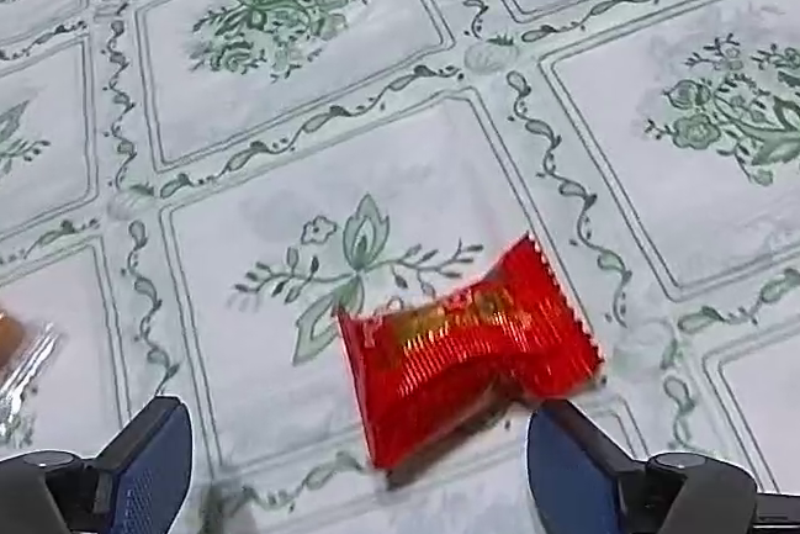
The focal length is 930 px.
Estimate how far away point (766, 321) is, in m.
0.17
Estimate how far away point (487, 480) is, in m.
0.17
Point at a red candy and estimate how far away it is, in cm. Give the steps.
Pixel: (507, 337)
Endpoints: (356, 395), (570, 304)
Size in pixels = √((570 − 356)² + (395 − 304)²) = 233 px
True size ≈ 4.4 cm
Depth = focal length × true size ÷ size in pixels = 930 × 4.4 ÷ 233 = 17.6 cm
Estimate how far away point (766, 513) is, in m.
0.09
